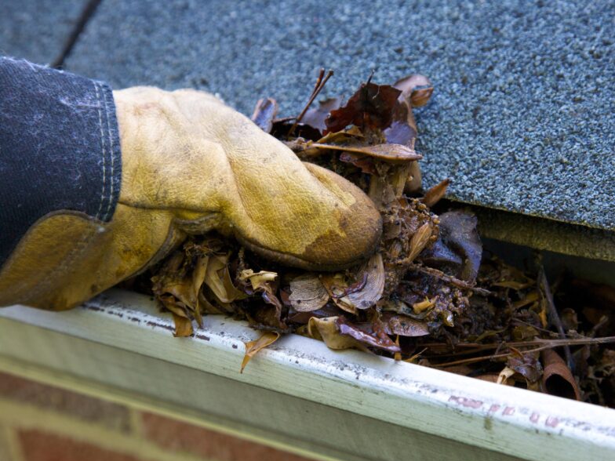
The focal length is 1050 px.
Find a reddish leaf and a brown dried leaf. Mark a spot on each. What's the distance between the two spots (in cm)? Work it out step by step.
Reddish leaf: pixel (365, 108), depth ≈ 54.6 cm
Brown dried leaf: pixel (376, 151), depth ≈ 53.0 cm
Difference across the image ≈ 2.5 cm
Depth difference = 54.6 − 53.0 = 1.6 cm
Total distance = √(difference across the image² + depth difference²) = √(2.5² + 1.6²) = 3.0 cm
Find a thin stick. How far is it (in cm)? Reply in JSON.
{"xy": [540, 348], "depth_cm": 52.3}
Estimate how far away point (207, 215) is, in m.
0.508
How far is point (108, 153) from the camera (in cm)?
49.5
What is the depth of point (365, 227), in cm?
50.8
